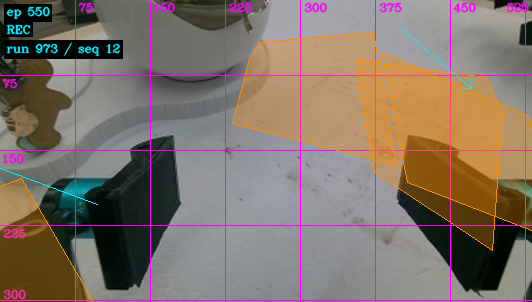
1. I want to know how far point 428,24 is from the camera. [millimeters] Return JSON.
{"value_mm": 404}
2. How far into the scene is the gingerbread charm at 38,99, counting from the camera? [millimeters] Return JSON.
{"value_mm": 173}
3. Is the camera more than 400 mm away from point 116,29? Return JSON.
{"value": false}
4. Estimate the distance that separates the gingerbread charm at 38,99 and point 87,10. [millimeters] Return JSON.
{"value_mm": 2035}
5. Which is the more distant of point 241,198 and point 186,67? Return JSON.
{"value": "point 186,67"}
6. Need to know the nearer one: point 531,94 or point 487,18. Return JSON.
{"value": "point 531,94"}
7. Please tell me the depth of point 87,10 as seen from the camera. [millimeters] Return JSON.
{"value_mm": 1776}
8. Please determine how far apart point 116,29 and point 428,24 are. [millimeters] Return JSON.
{"value_mm": 390}
